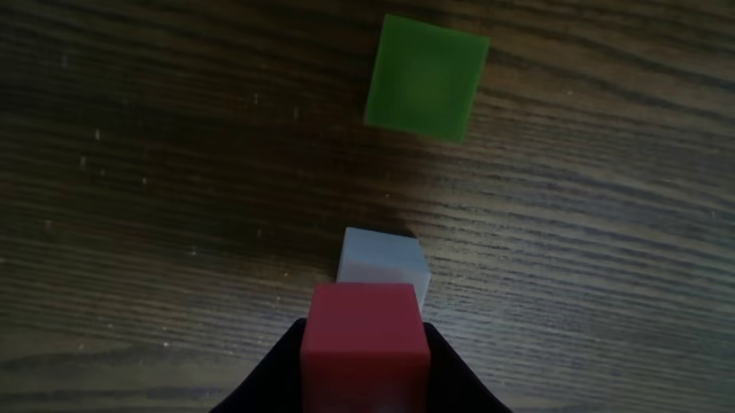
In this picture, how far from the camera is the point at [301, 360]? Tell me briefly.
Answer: The point at [301, 360] sits 0.072 metres from the camera.
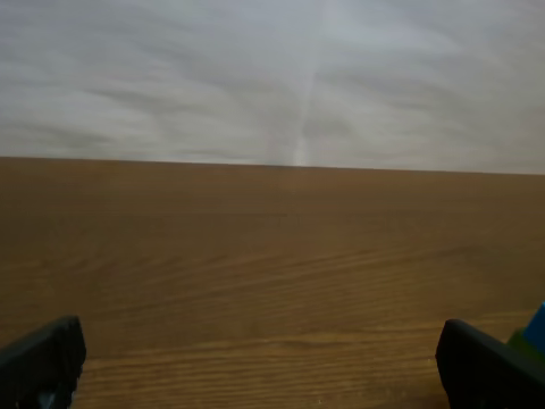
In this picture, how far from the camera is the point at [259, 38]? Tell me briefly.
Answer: The point at [259, 38] sits 0.562 metres from the camera.
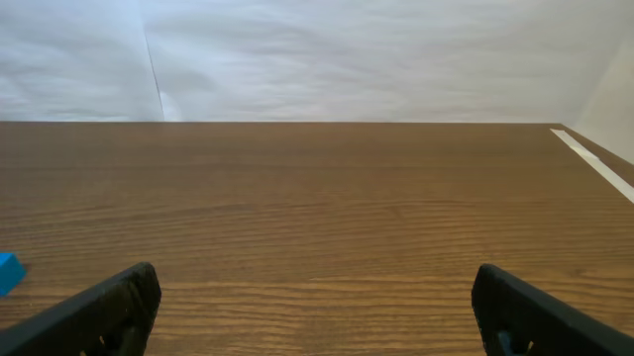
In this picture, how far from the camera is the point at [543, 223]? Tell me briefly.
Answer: The point at [543, 223] sits 0.395 metres from the camera.
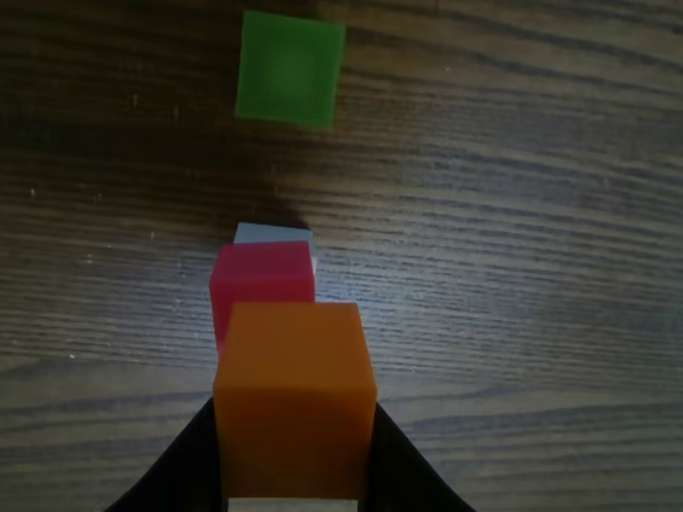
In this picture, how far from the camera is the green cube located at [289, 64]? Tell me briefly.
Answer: The green cube located at [289, 64] sits 0.117 metres from the camera.
